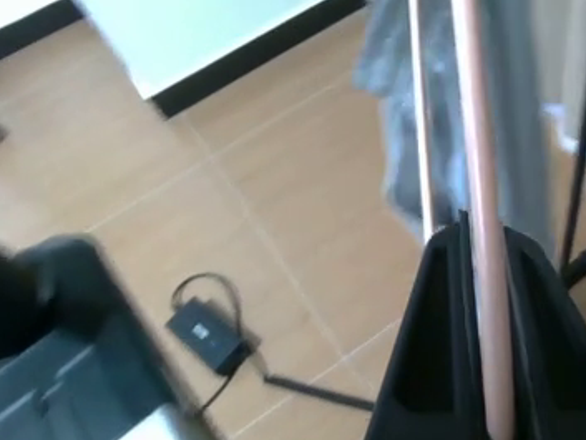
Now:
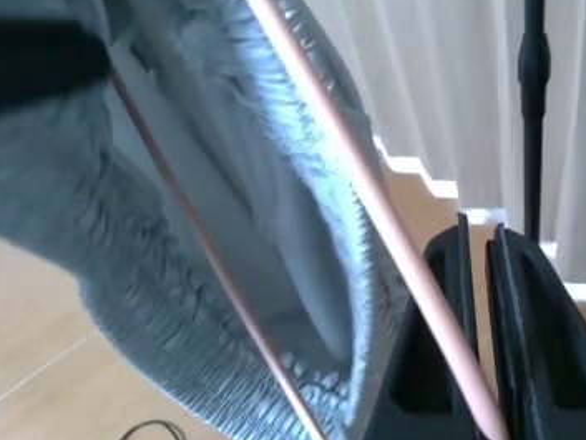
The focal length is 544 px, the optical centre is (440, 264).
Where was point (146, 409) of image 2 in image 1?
[203, 263]
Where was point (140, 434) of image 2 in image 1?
[196, 284]
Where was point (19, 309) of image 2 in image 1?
[87, 163]
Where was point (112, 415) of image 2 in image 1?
[170, 265]
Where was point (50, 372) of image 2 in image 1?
[115, 222]
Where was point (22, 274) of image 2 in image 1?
[89, 131]
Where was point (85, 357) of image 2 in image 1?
[147, 212]
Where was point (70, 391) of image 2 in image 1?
[133, 240]
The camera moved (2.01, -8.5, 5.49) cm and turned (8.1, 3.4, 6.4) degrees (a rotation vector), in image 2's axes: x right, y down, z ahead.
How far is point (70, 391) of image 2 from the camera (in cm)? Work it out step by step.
In image 1: (133, 240)
Lens distortion: small
Without the rotation = (133, 240) rotated by (-8.1, -3.4, -6.4) degrees = (90, 355)
Disparity in y = 355 - 391 = -36 px
Pixels from centre = 355 - 264 = 91 px
Depth = (focal length * move down - pixels from centre * move ahead) / disparity = (544 * (-8.5) - 91 * 5.49) / (-36) = (-4624 - 499.59) / (-36) = -5123.59 / (-36) = 142.3 cm
